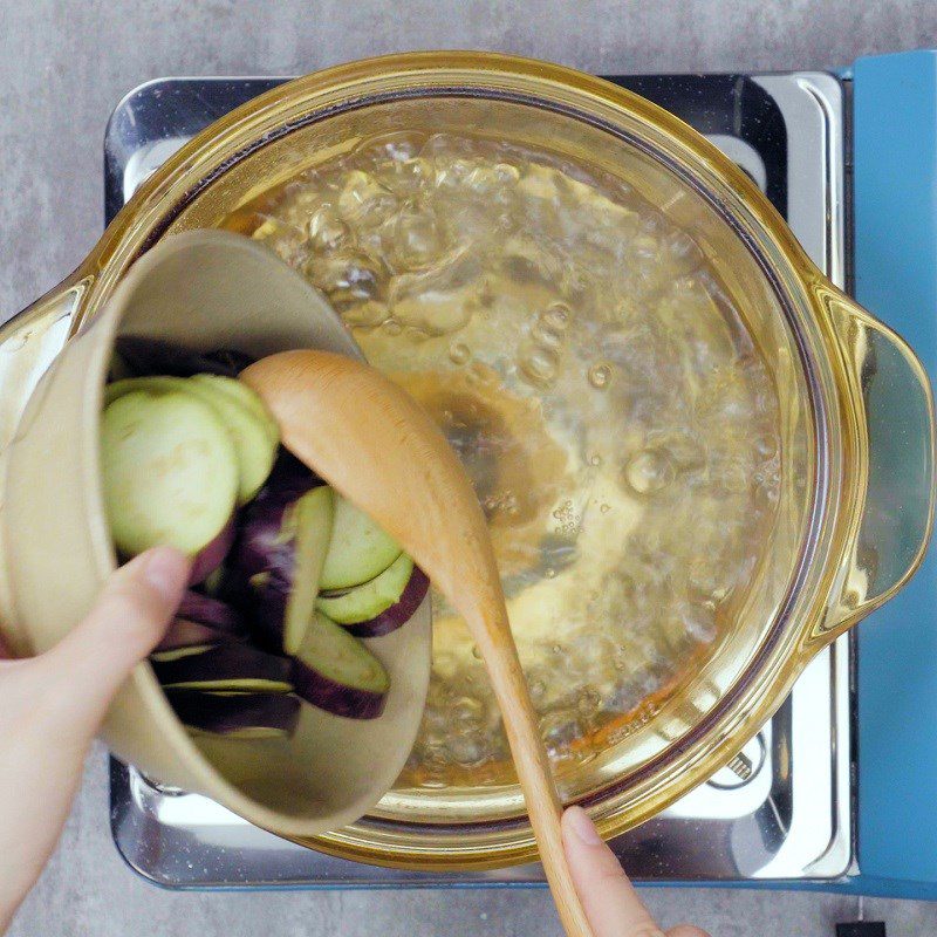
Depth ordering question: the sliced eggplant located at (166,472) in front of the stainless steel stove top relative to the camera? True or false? True.
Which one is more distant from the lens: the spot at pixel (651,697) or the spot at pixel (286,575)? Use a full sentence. Of the spot at pixel (651,697) and the spot at pixel (286,575), the one with the larger depth is the spot at pixel (651,697).
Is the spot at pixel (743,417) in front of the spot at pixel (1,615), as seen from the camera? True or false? False.
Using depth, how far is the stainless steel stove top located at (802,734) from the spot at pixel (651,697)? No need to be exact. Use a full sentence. Measured point to point, the stainless steel stove top located at (802,734) and the spot at pixel (651,697) are 3 in apart.
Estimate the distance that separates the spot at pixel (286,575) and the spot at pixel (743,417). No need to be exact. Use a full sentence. The real-world distance between the spot at pixel (286,575) and the spot at pixel (743,417) is approximately 7 in.
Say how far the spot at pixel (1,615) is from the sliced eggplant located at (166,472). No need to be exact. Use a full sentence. The spot at pixel (1,615) and the sliced eggplant located at (166,472) sit about 2 in from each other.
